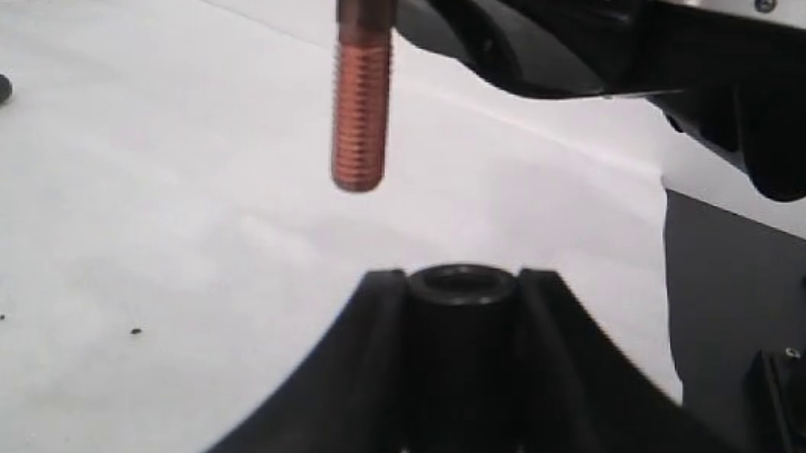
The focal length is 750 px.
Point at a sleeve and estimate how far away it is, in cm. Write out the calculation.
Location: (458, 395)
Edges: (405, 390), (518, 390)
Size in pixels = 518 - 405 = 113 px
Actual size: about 1.5 cm
Distance from the camera = focal length * actual size / size in pixels = 750 * 1.5 / 113 = 10.0 cm
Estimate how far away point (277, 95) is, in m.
0.623
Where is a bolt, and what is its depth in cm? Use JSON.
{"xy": [362, 16], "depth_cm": 11.4}
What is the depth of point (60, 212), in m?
0.378
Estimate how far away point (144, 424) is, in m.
0.269
